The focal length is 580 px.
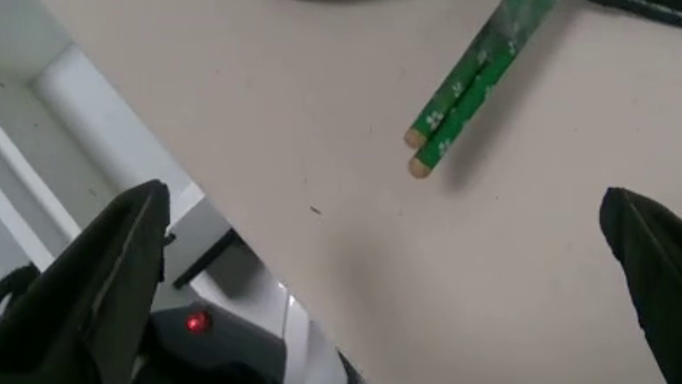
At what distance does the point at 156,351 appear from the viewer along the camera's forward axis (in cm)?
86.3

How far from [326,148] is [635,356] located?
146mm

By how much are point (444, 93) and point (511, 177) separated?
50 mm

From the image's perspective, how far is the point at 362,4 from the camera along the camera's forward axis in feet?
0.798

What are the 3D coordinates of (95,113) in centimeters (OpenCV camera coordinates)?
(-28.7, -9.3, 68.0)

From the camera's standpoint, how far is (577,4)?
9.40 inches

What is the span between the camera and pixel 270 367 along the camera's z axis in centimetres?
81.8

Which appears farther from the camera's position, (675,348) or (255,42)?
(255,42)

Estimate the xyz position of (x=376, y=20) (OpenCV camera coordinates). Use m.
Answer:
(0.015, -0.072, 0.242)

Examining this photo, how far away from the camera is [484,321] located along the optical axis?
222 mm

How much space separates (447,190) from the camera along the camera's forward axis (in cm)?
23.1

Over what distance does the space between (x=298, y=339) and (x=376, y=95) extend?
606 mm

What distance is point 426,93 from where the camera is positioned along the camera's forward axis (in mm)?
236

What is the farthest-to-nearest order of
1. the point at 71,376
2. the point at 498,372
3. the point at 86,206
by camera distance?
1. the point at 86,206
2. the point at 498,372
3. the point at 71,376

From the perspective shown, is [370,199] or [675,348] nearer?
[675,348]

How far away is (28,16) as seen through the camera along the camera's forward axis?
62.4 centimetres

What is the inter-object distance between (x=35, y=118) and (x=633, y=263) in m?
0.669

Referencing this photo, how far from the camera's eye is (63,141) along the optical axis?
0.657 m

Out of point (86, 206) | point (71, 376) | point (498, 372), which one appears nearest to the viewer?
point (71, 376)

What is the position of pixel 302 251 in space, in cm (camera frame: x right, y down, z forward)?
(-1.5, 2.4, 22.9)

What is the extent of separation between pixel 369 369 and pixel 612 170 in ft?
0.410

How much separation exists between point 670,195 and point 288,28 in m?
0.169

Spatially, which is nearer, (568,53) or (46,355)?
(46,355)
